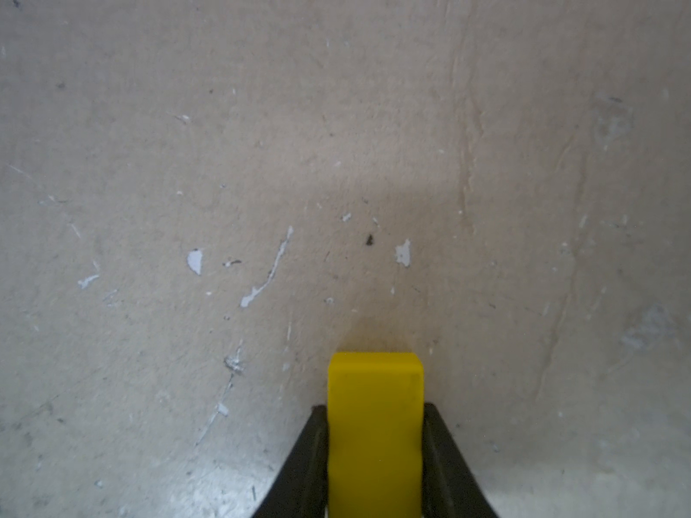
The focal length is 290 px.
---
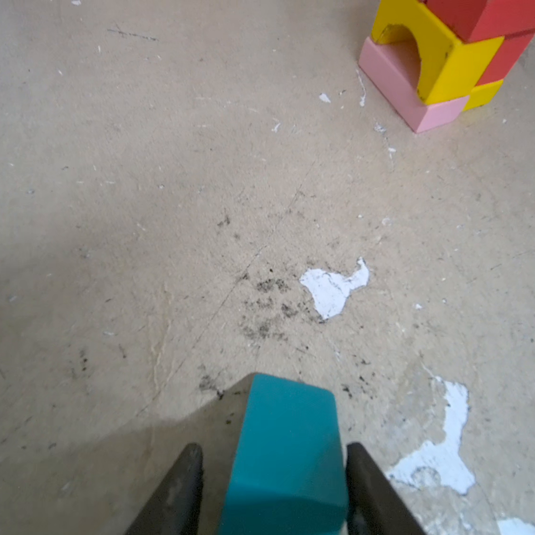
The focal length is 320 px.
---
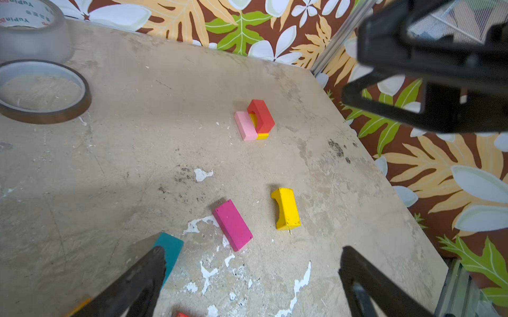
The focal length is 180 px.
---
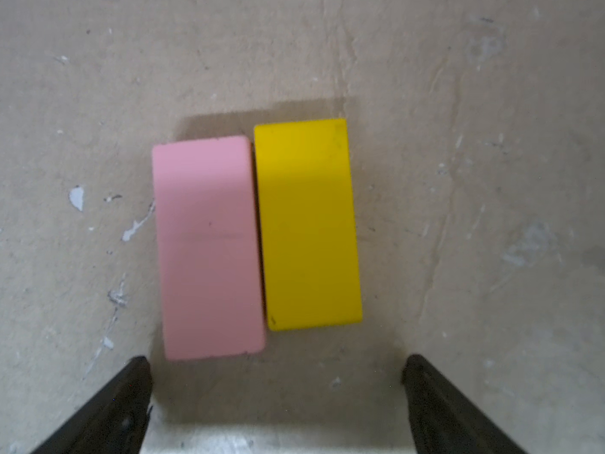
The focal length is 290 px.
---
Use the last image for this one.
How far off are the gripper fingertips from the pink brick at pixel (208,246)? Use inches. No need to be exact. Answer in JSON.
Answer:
{"value_in": 2}
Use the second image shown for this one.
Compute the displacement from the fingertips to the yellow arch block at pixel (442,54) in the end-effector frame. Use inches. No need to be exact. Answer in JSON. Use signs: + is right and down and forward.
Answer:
{"right_in": 3, "down_in": -4, "forward_in": 4}
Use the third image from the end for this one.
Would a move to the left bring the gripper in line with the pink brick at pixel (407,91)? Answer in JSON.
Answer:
{"value": false}
